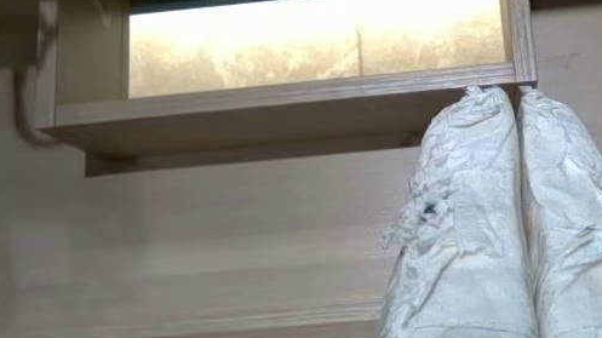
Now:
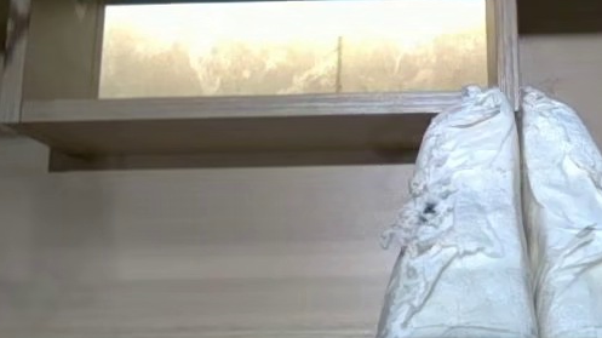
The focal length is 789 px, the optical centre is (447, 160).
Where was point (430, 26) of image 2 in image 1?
[445, 12]
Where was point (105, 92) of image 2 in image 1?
[135, 92]
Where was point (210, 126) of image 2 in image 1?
[236, 118]
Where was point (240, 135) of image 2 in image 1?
[266, 126]
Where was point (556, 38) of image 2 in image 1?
[570, 11]
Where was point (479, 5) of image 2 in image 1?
out of view
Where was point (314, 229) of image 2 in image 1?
[344, 215]
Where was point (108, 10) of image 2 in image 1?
[132, 18]
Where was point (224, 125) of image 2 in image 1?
[250, 116]
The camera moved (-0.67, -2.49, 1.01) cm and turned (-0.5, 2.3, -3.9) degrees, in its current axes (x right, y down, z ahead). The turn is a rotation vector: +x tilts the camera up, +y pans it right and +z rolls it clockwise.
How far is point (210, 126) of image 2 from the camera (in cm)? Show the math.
In image 1: (236, 118)
Lens distortion: small
With the camera's turn undone = (236, 118) rotated by (0.5, -2.3, 3.9) degrees = (205, 95)
Parallax in y = 95 − 126 = -31 px
Pixels from centre = 95 − 160 = -65 px
Depth = (focal length × move down − pixels from centre × move ahead) / parallax = (789 × (-2.49) − (-65) × 1.01) / (-31) = (-1964.61 − (-65.65)) / (-31) = -1898.96 / (-31) = 61.3 cm
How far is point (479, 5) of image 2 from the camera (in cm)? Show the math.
In image 1: out of view, so can't triangulate
Depth ≈ 76.5 cm
